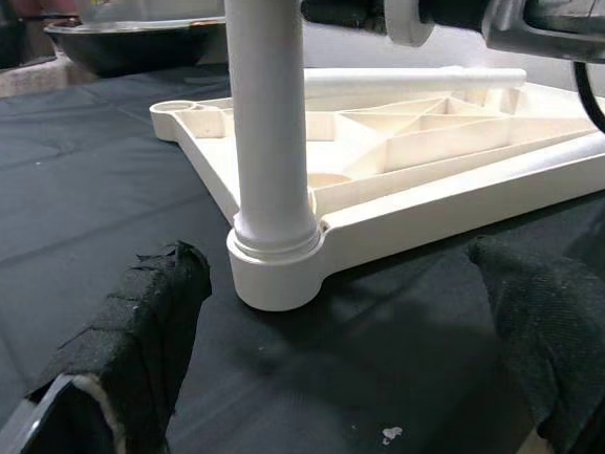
**How far from the camera would you say the spot at pixel (431, 370) is?
Options: 32 cm | 19 cm**
19 cm

**How far from the camera would you say the spot at pixel (273, 289) is?
Options: 22 cm | 44 cm**
22 cm

**How far from the camera would you say the spot at pixel (558, 328) is?
Options: 7 cm | 14 cm**
7 cm

**How far from the camera would you say the spot at pixel (332, 446) is?
Options: 71 cm | 148 cm | 16 cm | 34 cm**
16 cm

**How far from the camera would you say the spot at pixel (506, 108) is?
Options: 79 cm | 50 cm**
50 cm

**How far from the camera would you say the spot at pixel (563, 228) is?
Options: 29 cm | 6 cm | 13 cm | 3 cm**
29 cm

